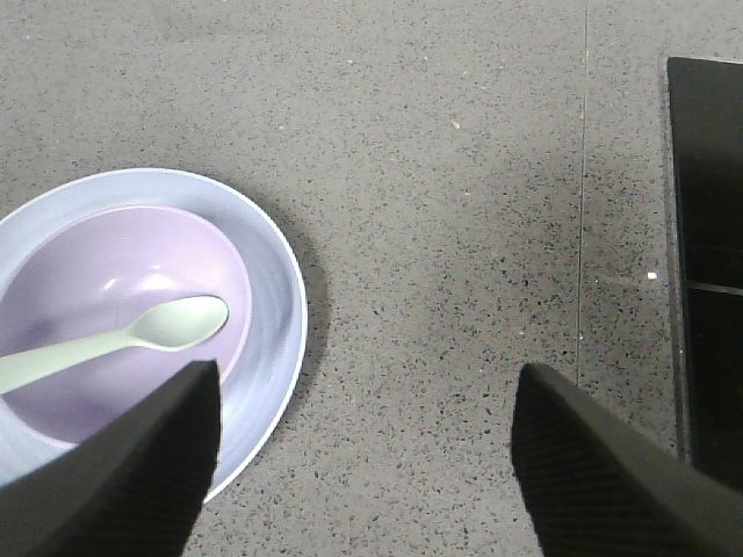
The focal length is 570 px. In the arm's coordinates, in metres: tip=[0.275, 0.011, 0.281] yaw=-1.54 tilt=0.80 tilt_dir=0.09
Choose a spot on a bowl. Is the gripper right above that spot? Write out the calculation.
Bowl: at (128, 260)
Going straight down, the gripper lands at: (387, 475)
Gap right in the image: about -0.154 m
Gap up in the image: about 0.119 m
Image right, in the arm's axes = (cos(yaw), sin(yaw)) = (cos(-1.54), sin(-1.54)) = (0.031, -1.000)
Image up, in the arm's axes = (-sin(yaw), cos(yaw)) = (1.000, 0.031)
Move = gap right * image right + gap up * image up = -0.154 * (0.031, -1.000) + 0.119 * (1.000, 0.031) = (0.114, 0.158) m
New position = tip + move = (0.275, 0.011) + (0.114, 0.158) = (0.389, 0.169) m
Length of the move = sqrt(0.114^2 + 0.158^2) = 0.195 m
Lined up (within 0.02 m)? 0.195 >= 0.02, so no
